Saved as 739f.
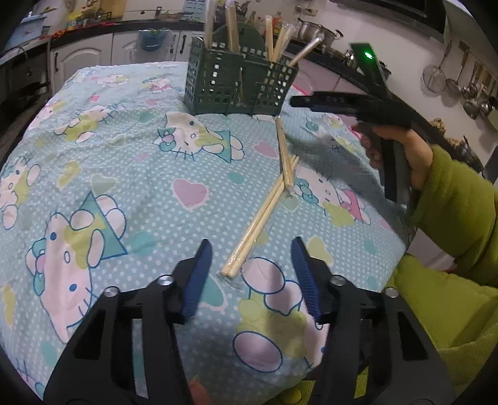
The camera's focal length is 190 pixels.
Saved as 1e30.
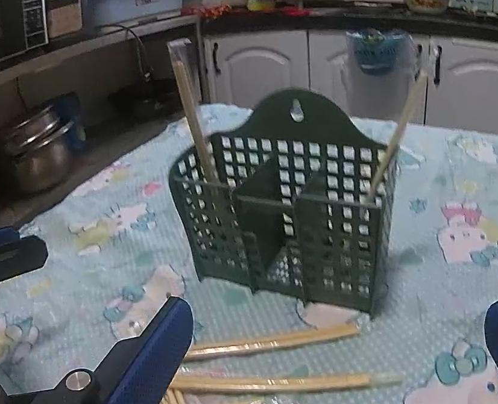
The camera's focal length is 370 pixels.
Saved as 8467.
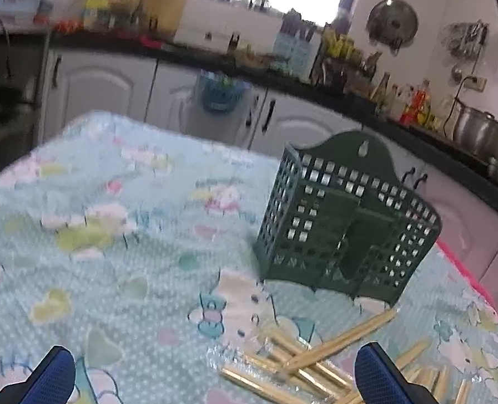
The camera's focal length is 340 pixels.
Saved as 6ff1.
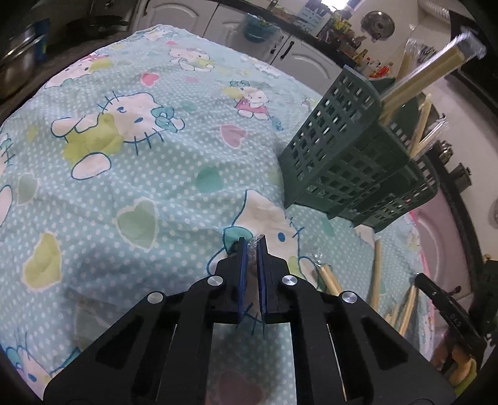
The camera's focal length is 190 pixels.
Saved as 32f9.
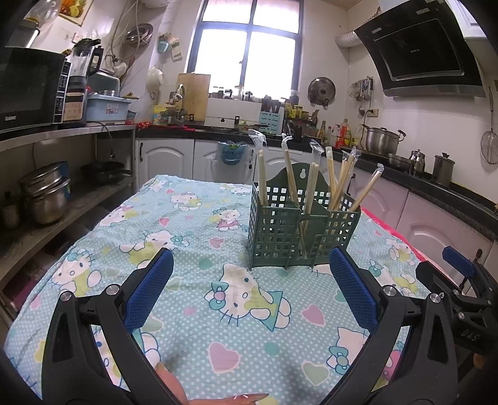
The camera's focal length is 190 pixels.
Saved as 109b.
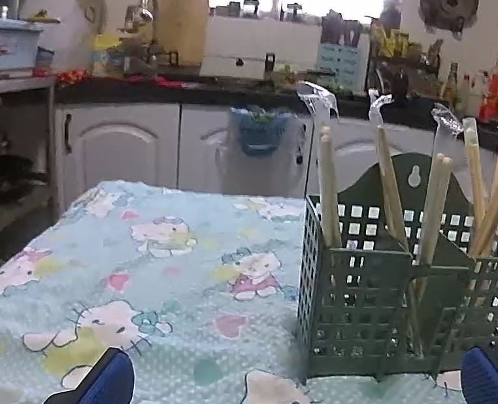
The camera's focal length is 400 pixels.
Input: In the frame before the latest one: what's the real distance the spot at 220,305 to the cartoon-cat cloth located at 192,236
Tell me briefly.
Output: Around 167 mm.
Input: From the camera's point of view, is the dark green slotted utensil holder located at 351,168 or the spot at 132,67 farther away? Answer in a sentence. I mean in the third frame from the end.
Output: The spot at 132,67 is deeper.
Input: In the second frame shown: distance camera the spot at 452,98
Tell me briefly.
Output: Looks like 1014 mm.
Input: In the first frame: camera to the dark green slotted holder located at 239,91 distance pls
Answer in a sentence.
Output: Its depth is about 270 mm.
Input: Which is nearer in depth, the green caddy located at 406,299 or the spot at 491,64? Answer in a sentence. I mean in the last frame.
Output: The green caddy located at 406,299 sits closer.
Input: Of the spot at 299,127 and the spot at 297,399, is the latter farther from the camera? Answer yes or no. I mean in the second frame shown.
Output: no
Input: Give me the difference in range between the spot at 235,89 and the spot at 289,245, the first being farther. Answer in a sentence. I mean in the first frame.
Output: My estimate is 105 mm.
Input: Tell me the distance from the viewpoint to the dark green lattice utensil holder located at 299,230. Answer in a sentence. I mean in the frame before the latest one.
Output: It's 277 mm away.
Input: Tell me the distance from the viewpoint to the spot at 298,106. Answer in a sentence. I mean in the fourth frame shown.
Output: That's 323 mm.
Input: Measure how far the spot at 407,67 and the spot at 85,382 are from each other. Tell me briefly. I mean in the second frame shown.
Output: Somewhere around 1196 mm.
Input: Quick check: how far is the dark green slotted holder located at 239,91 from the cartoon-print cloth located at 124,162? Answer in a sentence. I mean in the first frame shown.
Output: It comes to 204 mm.
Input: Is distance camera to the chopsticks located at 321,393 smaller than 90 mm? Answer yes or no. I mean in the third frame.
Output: no
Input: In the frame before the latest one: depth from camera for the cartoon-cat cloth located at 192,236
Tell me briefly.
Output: Estimated at 349 mm.
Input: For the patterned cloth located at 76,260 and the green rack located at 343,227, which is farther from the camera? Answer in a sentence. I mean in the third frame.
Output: It's the green rack.
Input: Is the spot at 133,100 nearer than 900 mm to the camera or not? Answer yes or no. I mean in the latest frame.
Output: no
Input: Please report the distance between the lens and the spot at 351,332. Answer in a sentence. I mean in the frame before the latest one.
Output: The spot at 351,332 sits about 169 mm away.
